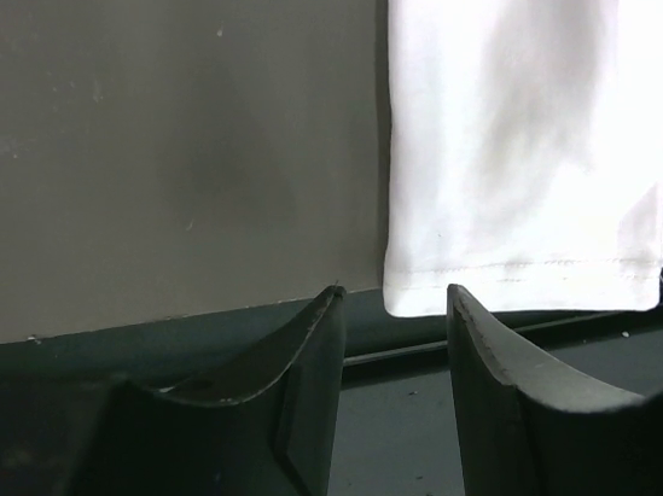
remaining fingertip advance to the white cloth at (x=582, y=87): 60 millimetres
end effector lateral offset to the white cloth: right: 63 millimetres
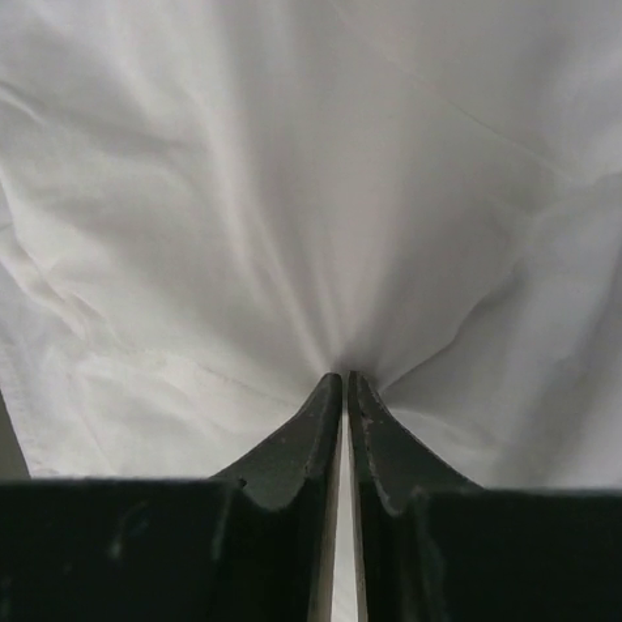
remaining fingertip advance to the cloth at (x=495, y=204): 15 millimetres
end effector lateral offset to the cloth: right: 36 millimetres
